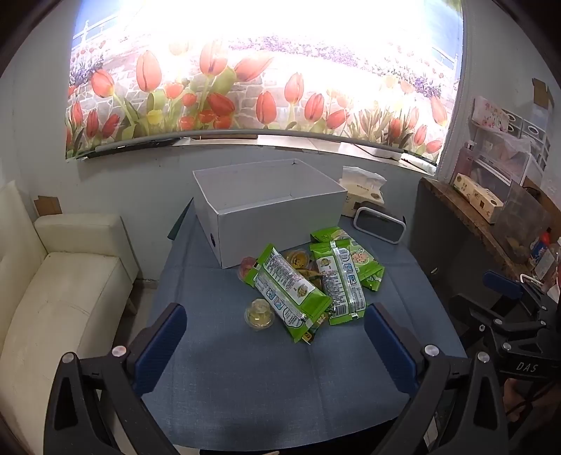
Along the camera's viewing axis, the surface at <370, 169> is 69.9cm out.
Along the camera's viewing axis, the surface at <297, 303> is 28.2cm out.
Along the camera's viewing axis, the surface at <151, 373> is 6.4cm out.
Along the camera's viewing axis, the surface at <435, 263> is 108.6cm out.
